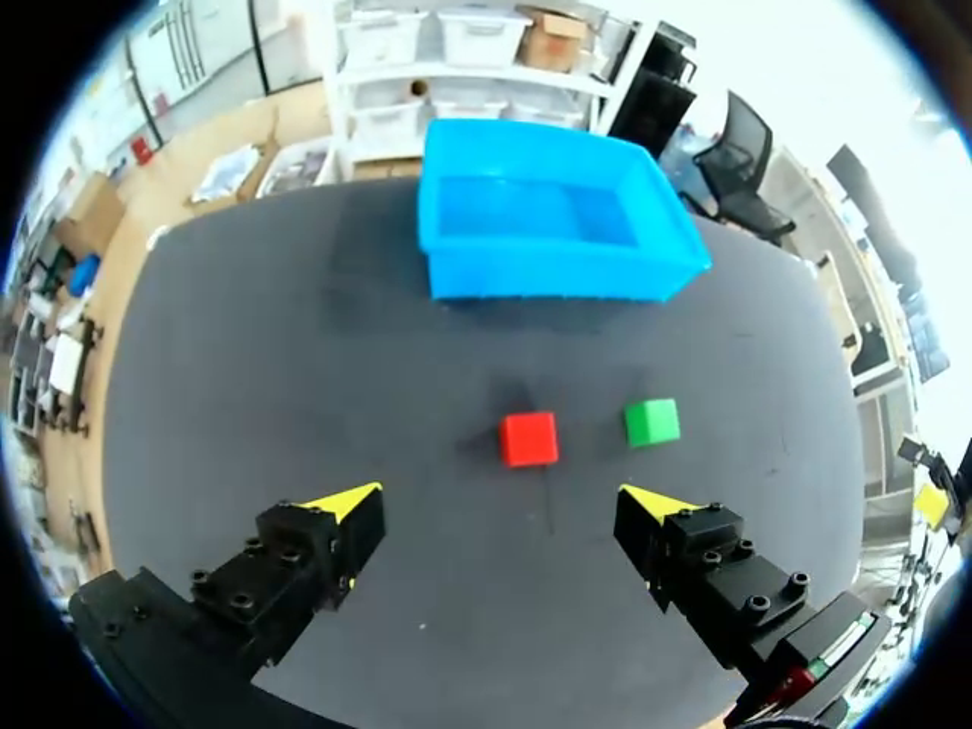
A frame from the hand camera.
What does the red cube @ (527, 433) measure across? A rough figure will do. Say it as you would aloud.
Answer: three centimetres
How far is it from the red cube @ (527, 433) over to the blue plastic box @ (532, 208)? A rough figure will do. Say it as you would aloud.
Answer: twenty-two centimetres
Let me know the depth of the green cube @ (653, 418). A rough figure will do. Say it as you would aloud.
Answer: twenty-one centimetres
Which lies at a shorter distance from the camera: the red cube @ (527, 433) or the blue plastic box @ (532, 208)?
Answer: the red cube
